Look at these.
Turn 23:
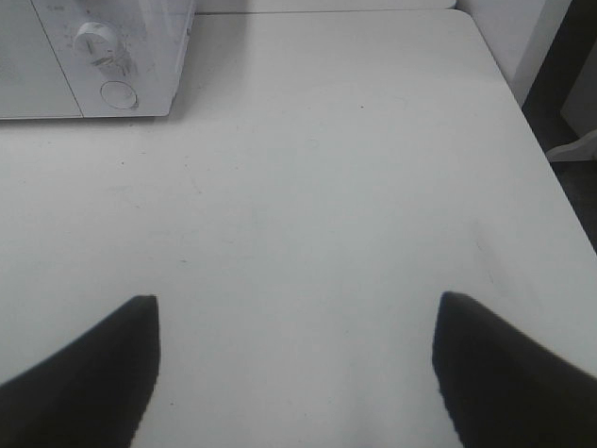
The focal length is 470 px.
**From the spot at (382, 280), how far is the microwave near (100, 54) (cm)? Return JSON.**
{"result_cm": 32.7}

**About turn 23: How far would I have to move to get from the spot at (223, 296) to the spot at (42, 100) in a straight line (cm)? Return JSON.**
{"result_cm": 29.5}

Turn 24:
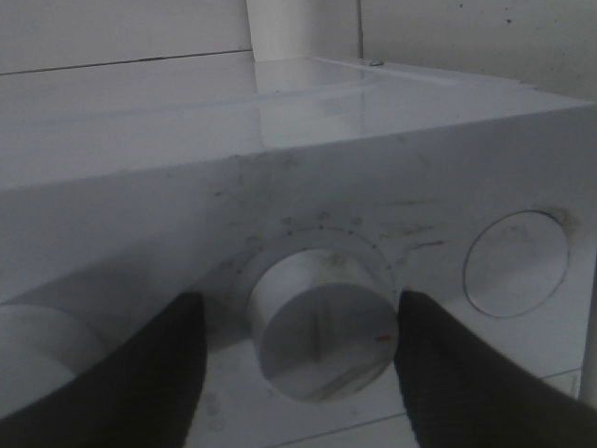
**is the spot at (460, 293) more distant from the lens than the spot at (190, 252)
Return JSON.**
{"result": true}

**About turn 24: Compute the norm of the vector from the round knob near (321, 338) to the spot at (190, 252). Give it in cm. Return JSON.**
{"result_cm": 3.9}

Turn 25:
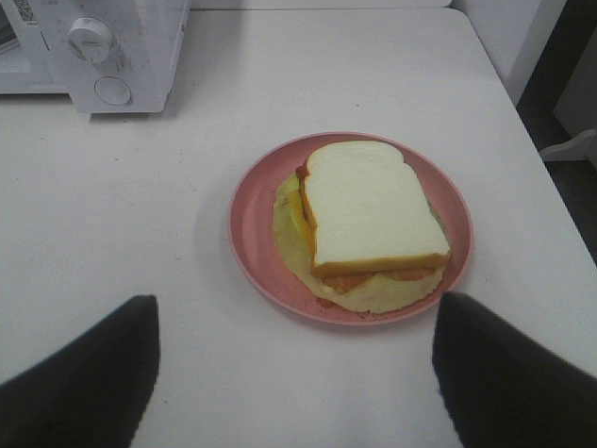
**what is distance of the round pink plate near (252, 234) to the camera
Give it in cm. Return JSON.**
{"result_cm": 42.2}

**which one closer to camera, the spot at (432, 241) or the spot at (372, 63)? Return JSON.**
{"result": "spot at (432, 241)"}

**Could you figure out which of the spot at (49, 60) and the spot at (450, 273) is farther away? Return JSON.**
{"result": "spot at (49, 60)"}

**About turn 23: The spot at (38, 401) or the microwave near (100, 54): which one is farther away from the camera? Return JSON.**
{"result": "microwave near (100, 54)"}

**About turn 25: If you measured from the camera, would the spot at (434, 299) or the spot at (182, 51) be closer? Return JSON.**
{"result": "spot at (434, 299)"}

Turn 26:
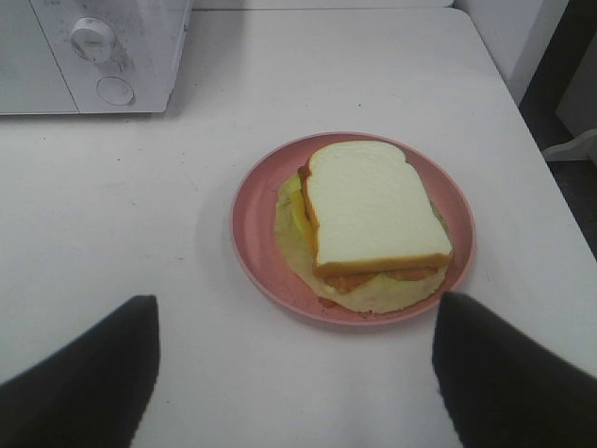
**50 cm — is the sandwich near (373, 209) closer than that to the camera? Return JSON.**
{"result": true}

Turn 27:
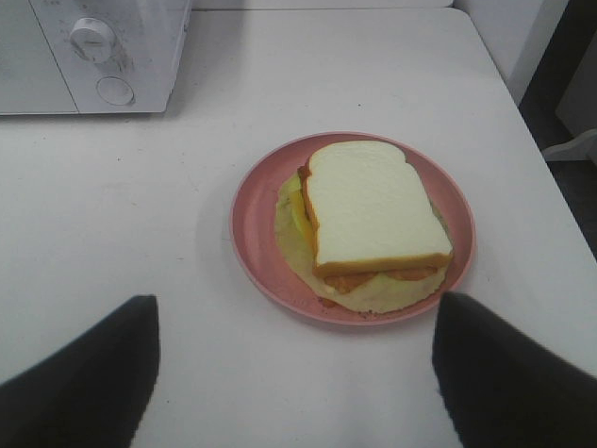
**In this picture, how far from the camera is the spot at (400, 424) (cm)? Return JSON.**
{"result_cm": 33.5}

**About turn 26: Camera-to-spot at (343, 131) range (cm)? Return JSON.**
{"result_cm": 51.6}

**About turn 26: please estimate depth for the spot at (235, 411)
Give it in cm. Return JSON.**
{"result_cm": 33.9}

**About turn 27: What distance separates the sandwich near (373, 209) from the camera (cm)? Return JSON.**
{"result_cm": 38.5}

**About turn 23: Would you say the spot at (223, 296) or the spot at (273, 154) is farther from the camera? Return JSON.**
{"result": "spot at (273, 154)"}

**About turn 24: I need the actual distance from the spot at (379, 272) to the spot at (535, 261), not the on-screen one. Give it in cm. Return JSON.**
{"result_cm": 5.0}

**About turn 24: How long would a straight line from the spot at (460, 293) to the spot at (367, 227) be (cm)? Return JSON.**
{"result_cm": 3.8}

